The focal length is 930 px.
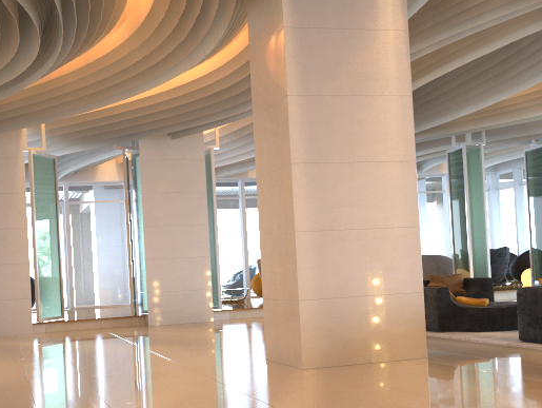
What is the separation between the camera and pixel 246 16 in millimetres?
10849

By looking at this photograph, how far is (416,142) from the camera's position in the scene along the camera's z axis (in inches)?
796

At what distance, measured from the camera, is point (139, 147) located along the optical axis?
1784 centimetres

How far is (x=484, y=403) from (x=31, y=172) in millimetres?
13264

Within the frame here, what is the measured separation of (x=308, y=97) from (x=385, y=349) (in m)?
2.44

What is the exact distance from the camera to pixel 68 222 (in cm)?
2470

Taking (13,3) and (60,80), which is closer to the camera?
(13,3)

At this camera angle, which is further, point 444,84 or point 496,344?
point 444,84

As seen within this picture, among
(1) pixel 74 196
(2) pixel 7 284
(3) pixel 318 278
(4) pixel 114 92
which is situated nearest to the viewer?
(3) pixel 318 278

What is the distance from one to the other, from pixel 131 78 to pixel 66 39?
7.09 feet

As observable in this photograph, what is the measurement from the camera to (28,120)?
1572 centimetres

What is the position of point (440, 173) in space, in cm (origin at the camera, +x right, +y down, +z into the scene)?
(500, -90, 2742)

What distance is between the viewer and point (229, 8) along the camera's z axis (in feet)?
31.7

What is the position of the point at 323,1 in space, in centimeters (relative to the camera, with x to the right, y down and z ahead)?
(49, -187, 876)

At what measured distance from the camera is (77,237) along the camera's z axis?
2495cm

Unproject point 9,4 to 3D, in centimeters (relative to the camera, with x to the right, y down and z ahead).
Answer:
(-255, -194, 937)

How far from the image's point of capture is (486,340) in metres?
10.1

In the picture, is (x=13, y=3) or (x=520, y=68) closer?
(x=13, y=3)

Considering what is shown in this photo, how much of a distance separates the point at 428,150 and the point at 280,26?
552 inches

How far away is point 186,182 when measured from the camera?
18033mm

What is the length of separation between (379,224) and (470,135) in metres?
12.2

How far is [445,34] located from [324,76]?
279 cm

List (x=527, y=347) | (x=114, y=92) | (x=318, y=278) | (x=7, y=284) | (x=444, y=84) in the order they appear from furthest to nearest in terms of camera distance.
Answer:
(x=7, y=284) > (x=444, y=84) > (x=114, y=92) > (x=527, y=347) > (x=318, y=278)
